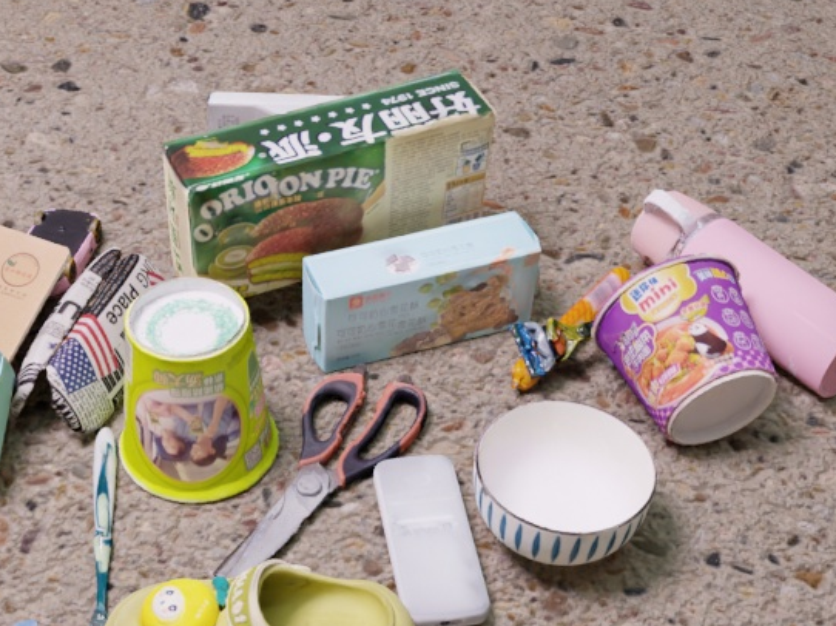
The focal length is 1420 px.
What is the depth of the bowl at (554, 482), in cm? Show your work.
Endpoints: (474, 480), (656, 480)
Physical size: about 11.9 cm
Size in pixels = 656 - 474 = 182 px
Distance = focal length * physical size / size in pixels = 1420 * 11.9 / 182 = 92.8 cm
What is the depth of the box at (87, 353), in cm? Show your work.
Endpoints: (139, 254), (74, 431)
Physical size: about 13.7 cm
Size in pixels = sqrt((139 - 74)^2 + (431 - 254)^2) = 189 px
Distance = focal length * physical size / size in pixels = 1420 * 13.7 / 189 = 102.9 cm
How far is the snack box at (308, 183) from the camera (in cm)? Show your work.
Endpoints: (165, 204), (487, 168)
Physical size: about 23.8 cm
Size in pixels = sqrt((487 - 165)^2 + (204 - 168)^2) = 324 px
Distance = focal length * physical size / size in pixels = 1420 * 23.8 / 324 = 104.3 cm
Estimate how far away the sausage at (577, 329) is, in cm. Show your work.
Endpoints: (512, 370), (629, 278)
Physical size: about 11.2 cm
Size in pixels = sqrt((629 - 512)^2 + (370 - 278)^2) = 149 px
Distance = focal length * physical size / size in pixels = 1420 * 11.2 / 149 = 106.7 cm
